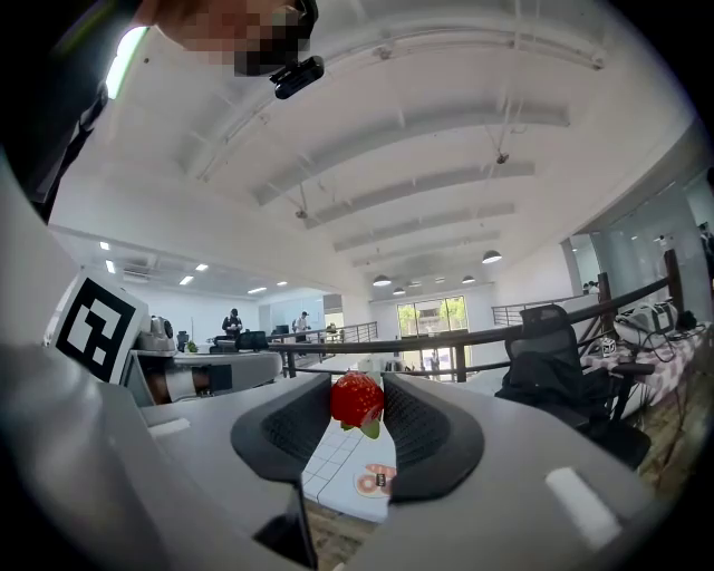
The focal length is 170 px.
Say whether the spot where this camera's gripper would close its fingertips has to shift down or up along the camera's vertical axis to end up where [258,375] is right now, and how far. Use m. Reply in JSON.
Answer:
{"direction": "down", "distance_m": 0.026}

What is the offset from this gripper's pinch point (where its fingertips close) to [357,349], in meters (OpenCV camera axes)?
(0.014, 0.382, 1.059)

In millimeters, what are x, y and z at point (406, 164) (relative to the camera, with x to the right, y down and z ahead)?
(885, -2204, 2523)

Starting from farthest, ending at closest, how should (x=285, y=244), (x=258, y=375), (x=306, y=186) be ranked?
(x=285, y=244), (x=306, y=186), (x=258, y=375)

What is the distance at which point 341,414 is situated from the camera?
0.086 metres

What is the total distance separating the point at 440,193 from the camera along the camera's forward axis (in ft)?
10.492

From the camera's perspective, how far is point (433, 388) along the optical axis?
71 mm

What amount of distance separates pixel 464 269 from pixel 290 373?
632.9 cm

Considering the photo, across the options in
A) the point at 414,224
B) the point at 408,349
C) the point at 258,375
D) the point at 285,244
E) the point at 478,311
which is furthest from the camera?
the point at 478,311

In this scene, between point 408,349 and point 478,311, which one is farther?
point 478,311

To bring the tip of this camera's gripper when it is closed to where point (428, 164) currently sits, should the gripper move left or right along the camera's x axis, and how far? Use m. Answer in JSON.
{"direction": "right", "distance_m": 1.313}

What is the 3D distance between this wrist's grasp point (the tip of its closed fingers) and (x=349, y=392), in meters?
0.019

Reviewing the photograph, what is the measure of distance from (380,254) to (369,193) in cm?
272.8

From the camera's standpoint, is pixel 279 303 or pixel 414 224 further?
pixel 279 303

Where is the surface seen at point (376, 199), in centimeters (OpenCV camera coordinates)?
(42.5, -192.2, 333.9)

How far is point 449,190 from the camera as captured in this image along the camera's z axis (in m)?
3.076

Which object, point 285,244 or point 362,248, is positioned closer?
point 285,244

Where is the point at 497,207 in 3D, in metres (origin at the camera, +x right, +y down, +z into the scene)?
(3.669, -2.119, 3.403)

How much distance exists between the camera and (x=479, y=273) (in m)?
5.321

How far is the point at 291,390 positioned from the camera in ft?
0.232

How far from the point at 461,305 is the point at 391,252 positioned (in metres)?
3.216

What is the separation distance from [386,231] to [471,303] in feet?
13.186

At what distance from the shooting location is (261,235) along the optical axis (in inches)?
118.52

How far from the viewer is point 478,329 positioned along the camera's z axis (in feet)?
17.165

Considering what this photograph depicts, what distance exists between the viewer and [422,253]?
537.6 cm

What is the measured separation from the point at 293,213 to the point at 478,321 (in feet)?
21.822

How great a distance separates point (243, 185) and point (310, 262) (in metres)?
2.354
